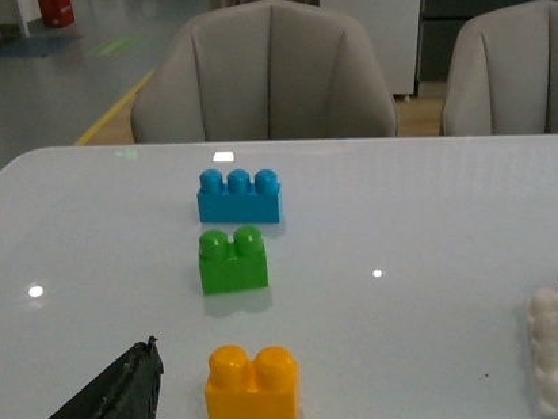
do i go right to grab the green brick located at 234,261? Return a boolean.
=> False
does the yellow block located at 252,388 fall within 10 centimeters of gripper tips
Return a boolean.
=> False
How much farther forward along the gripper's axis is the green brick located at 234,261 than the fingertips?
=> About 13.7 inches
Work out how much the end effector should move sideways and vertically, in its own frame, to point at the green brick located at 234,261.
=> 3.3 inches left; 8.7 inches down
